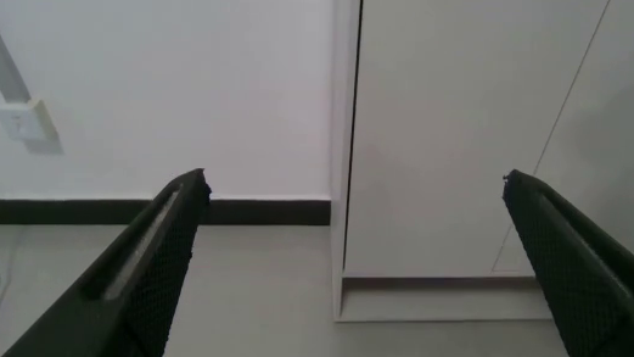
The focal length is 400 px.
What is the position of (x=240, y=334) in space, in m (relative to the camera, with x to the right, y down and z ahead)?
(-0.108, 0.218, 0.547)

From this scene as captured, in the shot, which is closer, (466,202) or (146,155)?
(466,202)

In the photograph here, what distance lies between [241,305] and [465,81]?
1.418ft

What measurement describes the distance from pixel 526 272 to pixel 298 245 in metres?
0.34

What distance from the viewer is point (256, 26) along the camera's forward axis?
0.53m

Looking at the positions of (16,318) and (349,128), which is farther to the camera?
(16,318)

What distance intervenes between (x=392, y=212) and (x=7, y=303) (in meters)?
0.57

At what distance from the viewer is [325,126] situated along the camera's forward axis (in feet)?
1.98

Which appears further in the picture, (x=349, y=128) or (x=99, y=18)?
(x=99, y=18)

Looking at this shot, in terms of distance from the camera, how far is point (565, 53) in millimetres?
337

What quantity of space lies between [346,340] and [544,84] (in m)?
0.40

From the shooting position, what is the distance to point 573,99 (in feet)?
1.18

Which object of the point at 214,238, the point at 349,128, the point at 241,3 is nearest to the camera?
the point at 349,128

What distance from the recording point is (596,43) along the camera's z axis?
33.2 cm

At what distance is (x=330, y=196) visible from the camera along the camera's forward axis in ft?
2.22

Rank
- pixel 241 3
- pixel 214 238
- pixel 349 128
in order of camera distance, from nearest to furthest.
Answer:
pixel 349 128 → pixel 241 3 → pixel 214 238

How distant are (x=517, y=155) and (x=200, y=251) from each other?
0.49 metres

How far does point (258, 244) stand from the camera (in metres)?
0.67

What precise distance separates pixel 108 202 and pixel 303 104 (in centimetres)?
36.7

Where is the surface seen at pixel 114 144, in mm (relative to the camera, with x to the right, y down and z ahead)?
(-309, -52, 612)

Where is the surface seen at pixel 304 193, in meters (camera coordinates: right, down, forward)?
(-0.021, 0.025, 0.671)

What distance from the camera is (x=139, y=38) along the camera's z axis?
1.736 ft

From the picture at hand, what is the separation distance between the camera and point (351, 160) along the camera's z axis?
1.305ft
